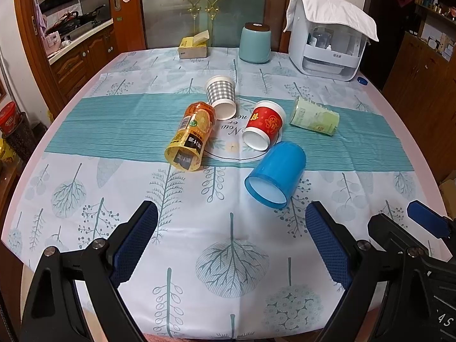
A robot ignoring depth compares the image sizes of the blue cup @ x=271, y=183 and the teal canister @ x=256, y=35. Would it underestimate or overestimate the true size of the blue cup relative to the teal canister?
overestimate
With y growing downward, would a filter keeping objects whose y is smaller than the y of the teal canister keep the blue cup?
no
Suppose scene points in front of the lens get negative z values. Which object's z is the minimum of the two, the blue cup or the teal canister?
the teal canister
